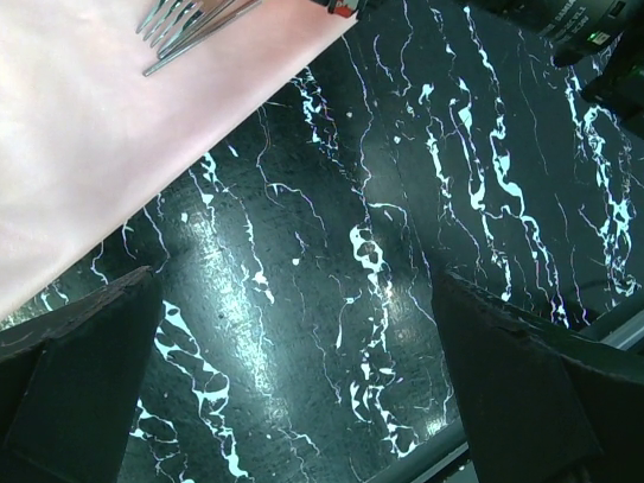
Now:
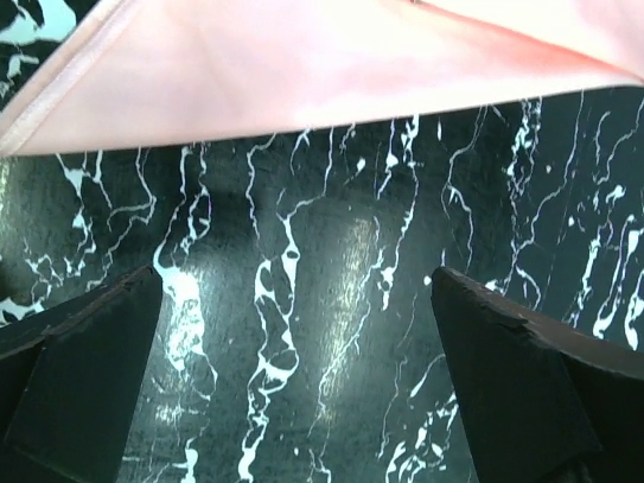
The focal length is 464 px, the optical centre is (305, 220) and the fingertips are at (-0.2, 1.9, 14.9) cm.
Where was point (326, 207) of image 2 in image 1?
[177, 264]
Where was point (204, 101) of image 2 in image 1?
[28, 260]
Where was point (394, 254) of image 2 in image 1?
[255, 261]
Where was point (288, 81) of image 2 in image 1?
[82, 203]
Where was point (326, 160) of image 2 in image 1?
[155, 232]
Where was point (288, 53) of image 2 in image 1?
[69, 185]
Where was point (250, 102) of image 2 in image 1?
[64, 237]
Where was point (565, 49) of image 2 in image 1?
[300, 17]
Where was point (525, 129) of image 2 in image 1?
[309, 99]
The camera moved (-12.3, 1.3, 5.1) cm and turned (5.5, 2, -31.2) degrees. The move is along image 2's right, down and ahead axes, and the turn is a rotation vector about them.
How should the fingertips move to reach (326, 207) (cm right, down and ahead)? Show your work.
Match in image 1: (177, 264)
Lens distortion: small
Without the rotation = (177, 264) rotated by (-5.5, -2, 31.2) degrees = (143, 229)
Shift in x = 143 - 326 = -183 px
Pixels from centre = 143 - 305 = -162 px
Depth = (focal length * move right - pixels from centre * move ahead) / shift = (464 * (-12.3) - (-162) * 5.1) / (-183) = (-5707.2 - (-826.2)) / (-183) = -4881 / (-183) = 26.7 cm
Right of the camera = (x - centre x) * depth / focal length = (326 - 305) * 26.7 / 464 = 1.2 cm
Down from the camera = (y - centre y) * depth / focal length = (207 - 220) * 26.7 / 464 = -0.7 cm
From the fingertips = (right, down, depth) - fingertips = (1.2, -0.7, 26.7) - (-0.2, 1.9, 14.9) = (1.4, -2.6, 11.8) cm
If I closed now, would that point be between the fingertips? no
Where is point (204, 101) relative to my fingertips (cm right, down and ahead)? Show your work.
Match in image 1: (28, 260)
Lens distortion: small
Without the rotation = (28, 260) rotated by (-5.5, -2, 31.2) degrees = (15, 147)
Shift in x = 15 - 204 = -189 px
Pixels from centre = 15 - 305 = -290 px
Depth = (focal length * move right - pixels from centre * move ahead) / shift = (464 * (-12.3) - (-290) * 5.1) / (-189) = (-5707.2 - (-1479)) / (-189) = -4228.2 / (-189) = 22.4 cm
Right of the camera = (x - centre x) * depth / focal length = (204 - 305) * 22.4 / 464 = -4.9 cm
Down from the camera = (y - centre y) * depth / focal length = (101 - 220) * 22.4 / 464 = -5.7 cm
From the fingertips = (right, down, depth) - fingertips = (-4.9, -5.7, 22.4) - (-0.2, 1.9, 14.9) = (-4.7, -7.6, 7.5) cm
If I closed now, would that point be between the fingertips? no
